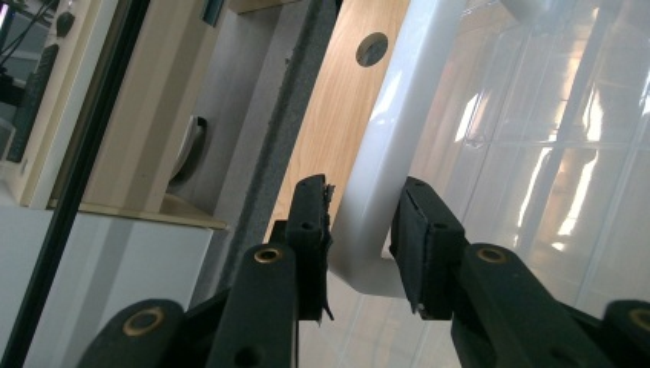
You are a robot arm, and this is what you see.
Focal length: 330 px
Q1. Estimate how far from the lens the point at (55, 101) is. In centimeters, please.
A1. 101.5 centimetres

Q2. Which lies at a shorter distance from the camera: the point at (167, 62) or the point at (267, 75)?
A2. the point at (167, 62)

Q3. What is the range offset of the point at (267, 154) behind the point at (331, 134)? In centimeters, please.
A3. 99.8 centimetres

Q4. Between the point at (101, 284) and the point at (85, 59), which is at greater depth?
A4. the point at (101, 284)

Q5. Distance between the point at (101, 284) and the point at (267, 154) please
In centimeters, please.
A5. 78.8 centimetres

